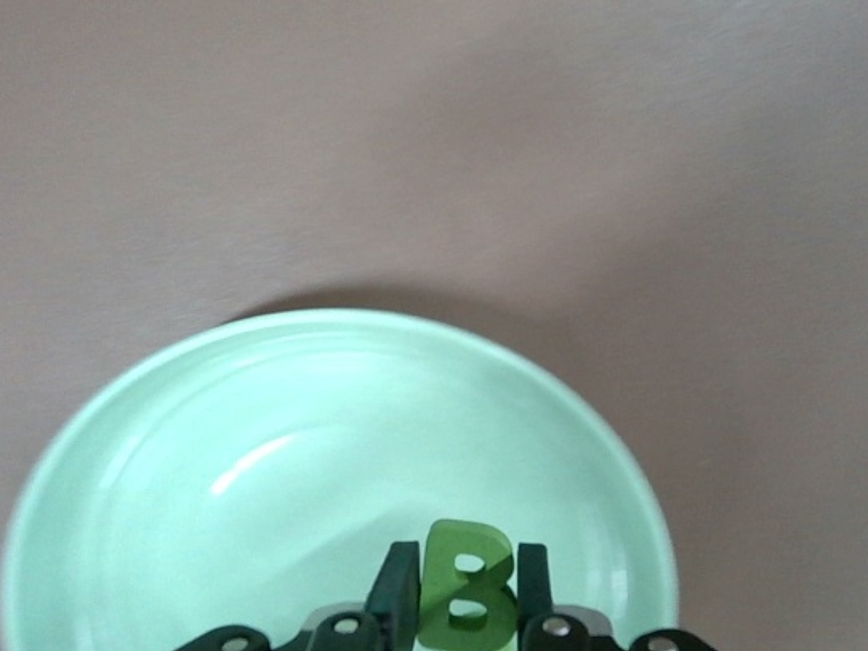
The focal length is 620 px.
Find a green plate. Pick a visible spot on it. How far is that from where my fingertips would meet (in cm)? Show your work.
Where the fingertips would meet: pixel (465, 600), depth ≈ 16.4 cm
Green plate: pixel (237, 483), depth ≈ 19.9 cm
Ahead = object depth − fingertip depth = 19.9 − 16.4 = 3.5 cm
Right of the fingertips ≈ -7.6 cm
Down from the fingertips ≈ -2.4 cm
Total distance = √(ahead² + right² + down²) = √(3.5² + (-7.6)² + (-2.4)²) = 8.7 cm
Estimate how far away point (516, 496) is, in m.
0.205
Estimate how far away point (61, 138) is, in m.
0.177
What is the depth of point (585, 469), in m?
0.193
